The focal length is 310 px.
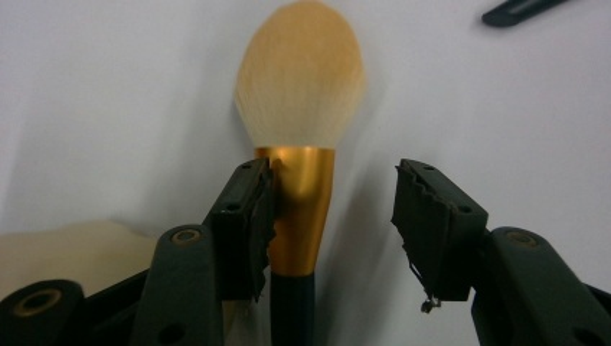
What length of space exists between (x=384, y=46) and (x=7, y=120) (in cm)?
18.4

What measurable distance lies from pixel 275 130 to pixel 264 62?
2.0cm

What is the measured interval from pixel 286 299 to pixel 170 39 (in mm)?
121

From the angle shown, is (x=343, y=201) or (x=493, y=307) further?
(x=343, y=201)

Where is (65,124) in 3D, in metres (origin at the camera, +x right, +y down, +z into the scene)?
(-0.116, -0.024, 0.150)

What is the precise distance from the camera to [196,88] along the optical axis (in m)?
0.138

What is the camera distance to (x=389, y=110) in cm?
12.3

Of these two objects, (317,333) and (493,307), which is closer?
(493,307)

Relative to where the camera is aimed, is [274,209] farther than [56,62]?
No

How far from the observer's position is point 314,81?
8.9cm

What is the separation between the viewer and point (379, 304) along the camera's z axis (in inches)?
4.89

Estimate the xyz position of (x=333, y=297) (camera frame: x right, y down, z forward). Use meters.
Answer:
(0.011, 0.051, 0.128)

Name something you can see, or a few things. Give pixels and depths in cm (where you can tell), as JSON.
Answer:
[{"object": "large powder brush", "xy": [300, 71], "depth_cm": 8.9}, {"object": "container", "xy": [72, 244]}]

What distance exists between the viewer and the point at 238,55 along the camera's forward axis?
0.441ft

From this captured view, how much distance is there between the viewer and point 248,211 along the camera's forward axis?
73mm

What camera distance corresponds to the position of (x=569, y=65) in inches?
4.41

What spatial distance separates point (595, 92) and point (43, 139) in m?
0.236

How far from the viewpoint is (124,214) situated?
0.473ft
